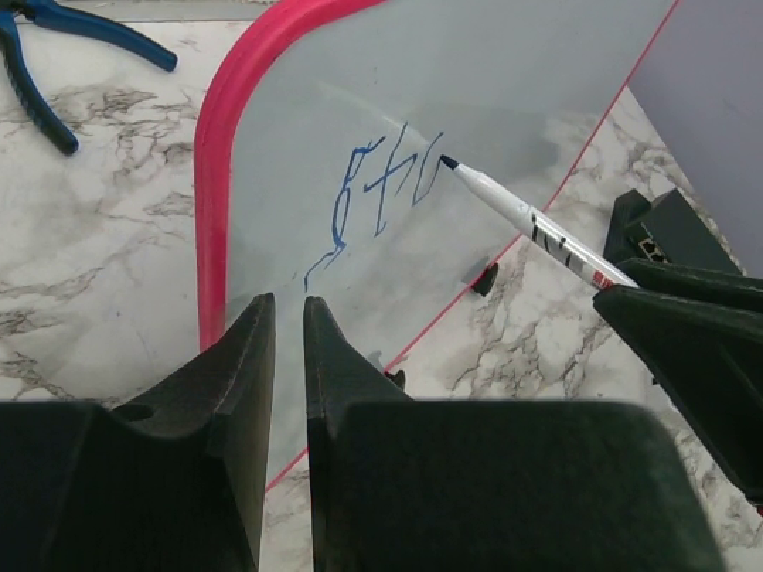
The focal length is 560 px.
(1) what sideways move puts the gripper in line with the whiteboard at column 494, row 65? Report lengths in cm.
Solution: Right: 6.6 cm.
(2) what sideways move puts the gripper in line with the marker at column 525, row 217? Report lengths in cm.
Solution: Right: 8.1 cm.
(3) how far ahead of the gripper tips is the marker at column 525, row 217 along its axis
Report lengths in cm.
Solution: About 4.9 cm.
(4) What is the depth gap between the gripper fingertips and the whiteboard at column 494, row 65, along the approach direction only? Report lengths in cm.
Solution: About 7.9 cm.
